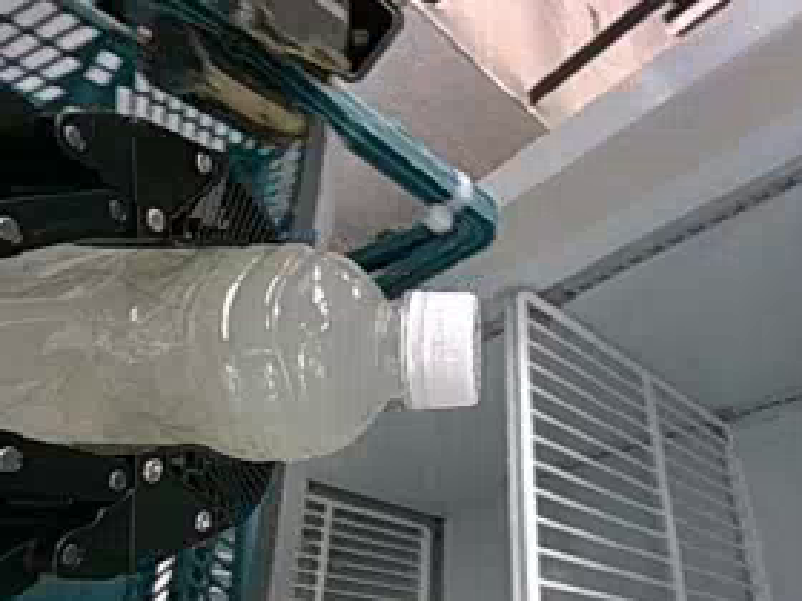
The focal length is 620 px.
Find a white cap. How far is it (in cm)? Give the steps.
Pixel: (442, 347)
Edges: (439, 293), (439, 407)
Apparent size = 407 - 293 = 114 px
Actual size ~ 2.9 cm
Distance from the camera = focal length * actual size / apparent size = 620 * 2.9 / 114 = 15.8 cm
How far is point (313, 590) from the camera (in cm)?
75.4
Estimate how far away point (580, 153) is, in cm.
34.4
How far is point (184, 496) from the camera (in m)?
0.139
